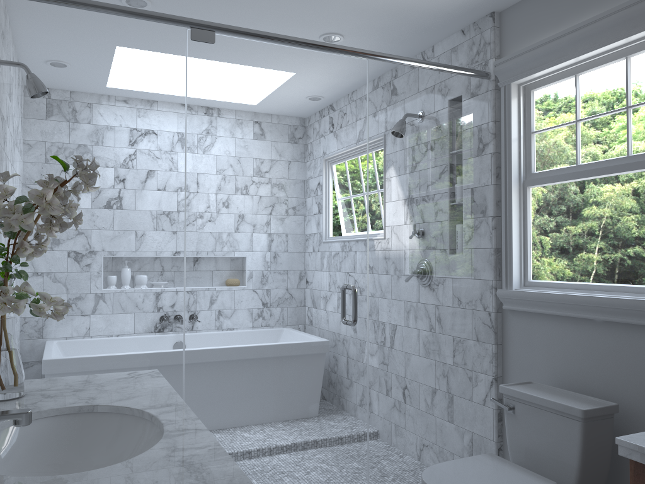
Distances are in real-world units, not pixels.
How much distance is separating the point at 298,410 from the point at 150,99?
4.25 metres

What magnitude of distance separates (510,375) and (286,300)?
3.92m

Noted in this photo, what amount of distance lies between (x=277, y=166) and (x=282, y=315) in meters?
1.98

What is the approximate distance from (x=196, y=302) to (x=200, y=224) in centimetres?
96

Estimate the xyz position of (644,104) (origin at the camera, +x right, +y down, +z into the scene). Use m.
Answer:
(1.28, -0.55, 2.23)

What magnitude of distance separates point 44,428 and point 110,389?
272 millimetres

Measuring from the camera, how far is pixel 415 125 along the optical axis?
261 inches

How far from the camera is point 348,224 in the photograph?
6.73 metres

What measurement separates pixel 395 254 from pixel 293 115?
2.73 metres

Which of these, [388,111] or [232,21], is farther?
[388,111]

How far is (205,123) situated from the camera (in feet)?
23.3

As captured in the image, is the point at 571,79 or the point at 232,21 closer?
the point at 232,21

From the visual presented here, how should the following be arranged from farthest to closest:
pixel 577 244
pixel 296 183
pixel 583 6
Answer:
pixel 577 244
pixel 296 183
pixel 583 6

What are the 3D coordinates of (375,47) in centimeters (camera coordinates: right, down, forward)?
(32, -117, 335)

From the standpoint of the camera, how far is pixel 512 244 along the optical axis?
8.97 feet

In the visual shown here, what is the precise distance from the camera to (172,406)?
1.53 metres

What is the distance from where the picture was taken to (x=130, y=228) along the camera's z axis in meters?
6.26

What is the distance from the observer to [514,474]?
7.00 ft

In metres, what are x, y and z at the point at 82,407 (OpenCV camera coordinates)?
(-0.66, 0.46, 1.55)

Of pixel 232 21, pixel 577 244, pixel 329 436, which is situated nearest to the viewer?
pixel 232 21

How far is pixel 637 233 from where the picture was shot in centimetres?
1293

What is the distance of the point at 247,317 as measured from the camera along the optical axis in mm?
6177

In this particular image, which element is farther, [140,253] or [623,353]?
[140,253]
